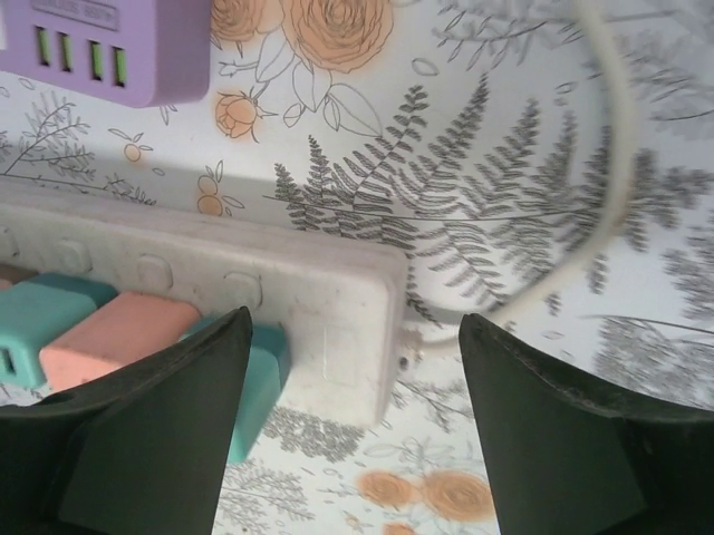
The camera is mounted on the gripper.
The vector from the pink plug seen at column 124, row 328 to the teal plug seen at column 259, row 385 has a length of 2.3 inches.
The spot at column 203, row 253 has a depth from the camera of 6.8 inches.
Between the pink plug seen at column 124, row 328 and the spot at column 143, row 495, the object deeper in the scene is the pink plug seen at column 124, row 328.
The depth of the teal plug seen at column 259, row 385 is 6.2 inches.
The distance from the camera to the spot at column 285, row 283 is 6.6 inches.
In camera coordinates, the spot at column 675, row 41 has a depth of 5.1 inches.
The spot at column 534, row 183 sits 6.2 inches from the camera.
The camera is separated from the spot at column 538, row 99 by 5.7 inches.
